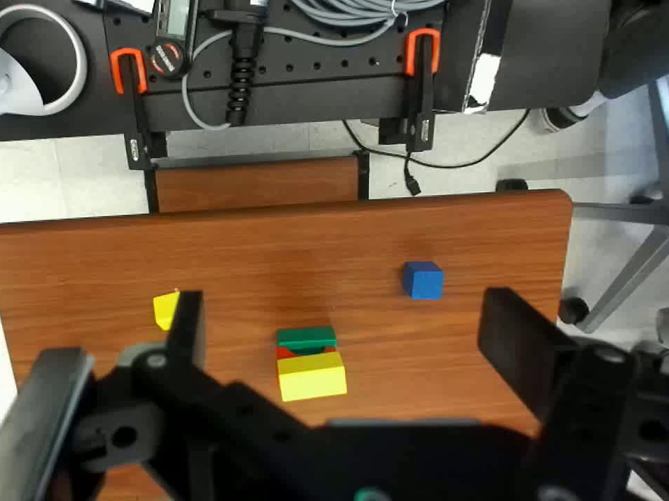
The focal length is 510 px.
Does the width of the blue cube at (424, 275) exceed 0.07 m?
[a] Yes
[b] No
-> [b] No
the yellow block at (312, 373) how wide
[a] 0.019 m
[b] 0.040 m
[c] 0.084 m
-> [b] 0.040 m
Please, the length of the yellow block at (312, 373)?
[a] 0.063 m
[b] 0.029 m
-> [a] 0.063 m
